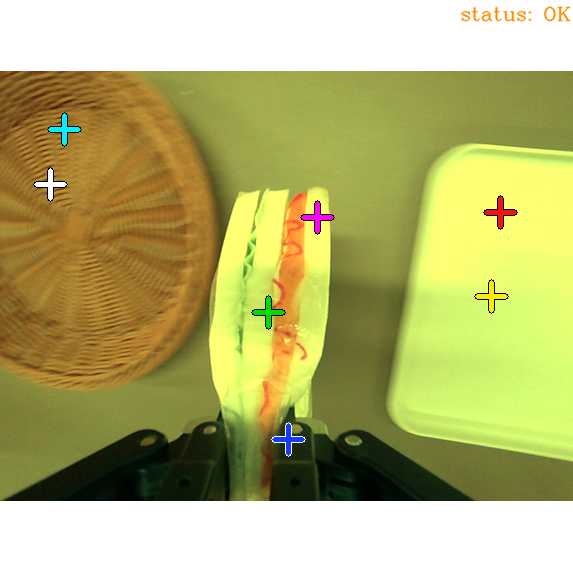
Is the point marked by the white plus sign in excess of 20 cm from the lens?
Yes.
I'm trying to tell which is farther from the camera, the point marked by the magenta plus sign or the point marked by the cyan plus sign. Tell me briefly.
The point marked by the cyan plus sign is deeper.
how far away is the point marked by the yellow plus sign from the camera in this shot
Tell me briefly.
30.8 cm from the camera.
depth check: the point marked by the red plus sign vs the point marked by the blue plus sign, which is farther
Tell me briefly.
The point marked by the red plus sign is farther.
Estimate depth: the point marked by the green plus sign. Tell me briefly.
Estimated at 14.1 cm.
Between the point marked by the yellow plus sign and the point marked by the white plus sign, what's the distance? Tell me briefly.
About 42.2 cm.
